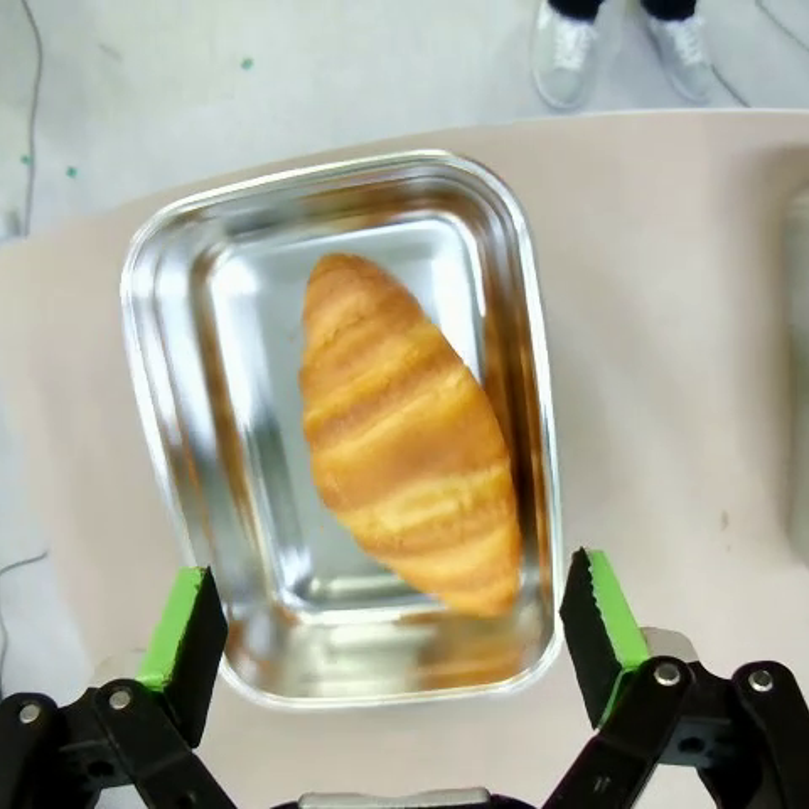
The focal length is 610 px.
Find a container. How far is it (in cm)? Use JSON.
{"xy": [157, 405], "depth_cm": 19.7}
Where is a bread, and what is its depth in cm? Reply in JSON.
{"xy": [407, 437], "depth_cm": 19.4}
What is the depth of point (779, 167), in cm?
19.2
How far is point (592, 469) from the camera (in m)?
0.234
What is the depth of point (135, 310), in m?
0.186
